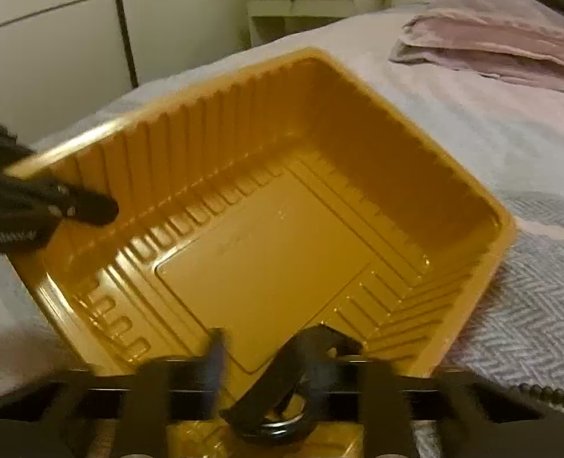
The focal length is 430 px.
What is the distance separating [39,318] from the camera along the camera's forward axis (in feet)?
0.81

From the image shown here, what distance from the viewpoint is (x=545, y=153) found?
430mm

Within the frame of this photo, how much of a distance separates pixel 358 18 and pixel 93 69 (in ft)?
3.39

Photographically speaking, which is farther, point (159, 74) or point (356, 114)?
point (159, 74)

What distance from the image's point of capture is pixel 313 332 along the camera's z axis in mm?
214

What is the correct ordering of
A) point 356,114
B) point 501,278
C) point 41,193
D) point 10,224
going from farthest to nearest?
point 356,114
point 501,278
point 41,193
point 10,224

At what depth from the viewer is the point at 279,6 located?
71.51 inches

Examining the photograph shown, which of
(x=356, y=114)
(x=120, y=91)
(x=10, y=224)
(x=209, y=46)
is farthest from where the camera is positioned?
(x=209, y=46)

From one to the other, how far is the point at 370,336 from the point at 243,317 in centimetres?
8.0

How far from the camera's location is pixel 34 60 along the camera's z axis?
4.363 feet

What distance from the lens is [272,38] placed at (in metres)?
2.06

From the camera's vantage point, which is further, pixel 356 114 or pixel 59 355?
pixel 356 114

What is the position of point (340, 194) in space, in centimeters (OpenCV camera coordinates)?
(4.4, -2.6, 32.5)

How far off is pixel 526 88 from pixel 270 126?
59.8 centimetres

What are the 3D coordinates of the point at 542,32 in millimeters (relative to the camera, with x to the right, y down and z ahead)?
(488, -365, 645)

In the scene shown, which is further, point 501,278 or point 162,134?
point 501,278

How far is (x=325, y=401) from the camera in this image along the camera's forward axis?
0.287 ft

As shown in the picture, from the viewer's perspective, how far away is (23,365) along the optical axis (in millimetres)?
208

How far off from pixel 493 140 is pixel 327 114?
0.27m

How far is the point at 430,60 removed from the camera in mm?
776

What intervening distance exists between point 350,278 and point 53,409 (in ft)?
0.77

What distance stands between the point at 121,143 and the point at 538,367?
27.5cm

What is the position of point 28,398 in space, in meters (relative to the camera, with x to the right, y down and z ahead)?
(-0.049, 0.033, 0.070)
